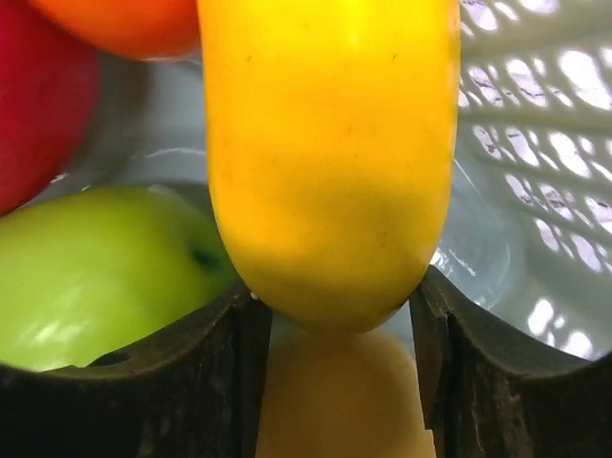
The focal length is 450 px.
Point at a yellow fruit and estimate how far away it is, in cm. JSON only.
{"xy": [330, 40], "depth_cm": 7.4}
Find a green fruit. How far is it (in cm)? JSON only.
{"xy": [104, 265], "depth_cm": 11.4}
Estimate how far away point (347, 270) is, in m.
0.09
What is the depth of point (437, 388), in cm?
9.8
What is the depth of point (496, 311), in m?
0.21
